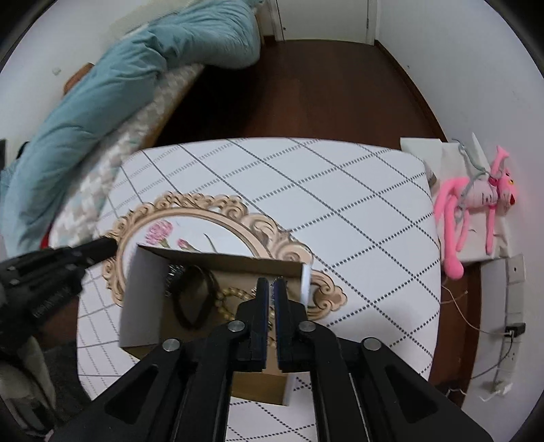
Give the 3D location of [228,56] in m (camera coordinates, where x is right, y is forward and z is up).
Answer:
(-0.173, 0.637, 0.729)

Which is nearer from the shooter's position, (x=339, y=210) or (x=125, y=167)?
(x=339, y=210)

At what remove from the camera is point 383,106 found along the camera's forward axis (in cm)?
88.0

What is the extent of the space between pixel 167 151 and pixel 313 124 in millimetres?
768

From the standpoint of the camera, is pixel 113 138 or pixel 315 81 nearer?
pixel 113 138

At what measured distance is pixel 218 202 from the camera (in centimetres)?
27.5

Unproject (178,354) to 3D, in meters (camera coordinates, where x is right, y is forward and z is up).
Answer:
(-0.033, 0.061, -0.044)

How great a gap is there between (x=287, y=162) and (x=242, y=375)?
0.881 ft

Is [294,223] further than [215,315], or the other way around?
[294,223]

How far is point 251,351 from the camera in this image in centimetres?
7.0

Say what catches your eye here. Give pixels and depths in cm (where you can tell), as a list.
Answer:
- ornate oval tray [190, 207]: 28.0 cm
- small cardboard box [142, 295]: 19.7 cm
- pink plush toy [479, 192]
- black hair tie [195, 299]
- teal duvet [119, 85]: 29.8 cm
- bead bracelet [234, 292]

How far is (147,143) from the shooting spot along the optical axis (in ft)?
1.493

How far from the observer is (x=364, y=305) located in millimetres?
201

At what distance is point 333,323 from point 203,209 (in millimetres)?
216

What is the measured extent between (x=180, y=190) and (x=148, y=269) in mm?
135

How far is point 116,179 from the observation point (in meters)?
0.340

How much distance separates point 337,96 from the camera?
94.4 centimetres

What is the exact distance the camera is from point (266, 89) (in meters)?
1.041
